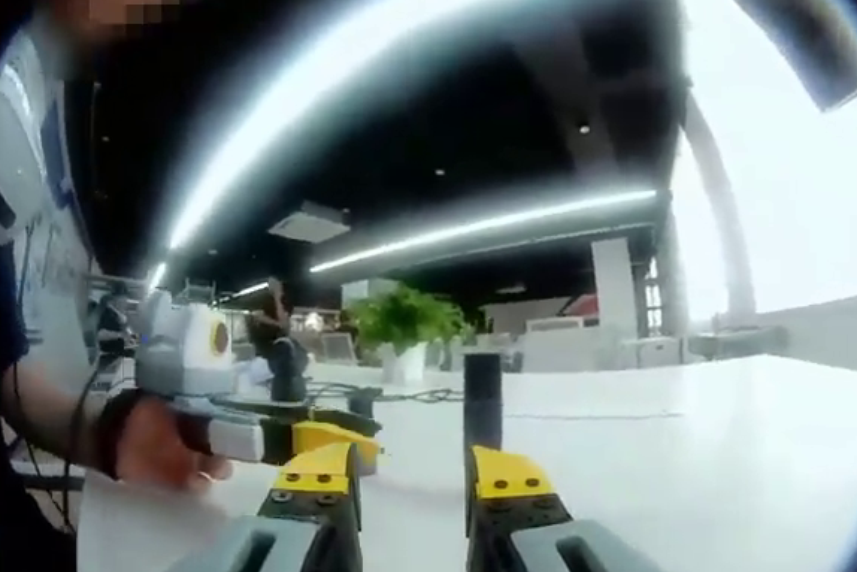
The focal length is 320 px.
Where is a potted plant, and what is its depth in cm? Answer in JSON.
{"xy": [402, 320], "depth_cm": 93.6}
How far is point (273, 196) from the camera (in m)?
3.354
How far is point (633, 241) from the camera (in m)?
4.621
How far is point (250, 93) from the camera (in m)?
1.811
